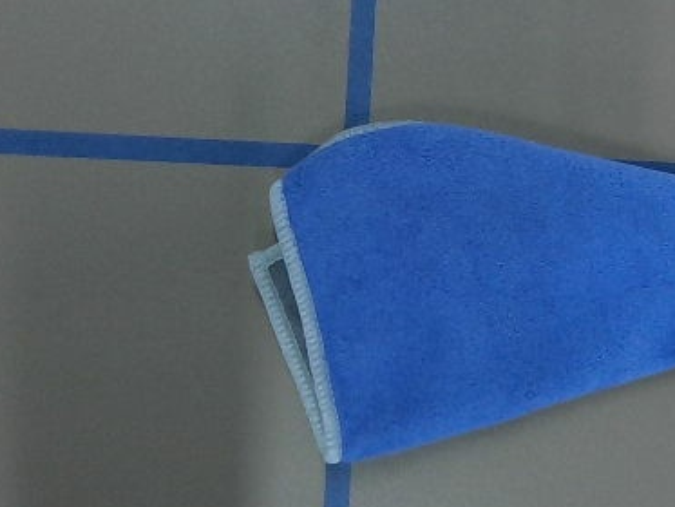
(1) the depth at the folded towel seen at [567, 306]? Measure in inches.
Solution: 12.9
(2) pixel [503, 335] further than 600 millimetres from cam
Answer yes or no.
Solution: No
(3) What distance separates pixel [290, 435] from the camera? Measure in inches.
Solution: 13.5
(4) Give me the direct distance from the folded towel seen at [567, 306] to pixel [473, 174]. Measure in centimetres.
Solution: 6.5
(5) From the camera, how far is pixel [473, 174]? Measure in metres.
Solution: 0.323
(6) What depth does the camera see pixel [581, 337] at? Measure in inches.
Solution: 12.8
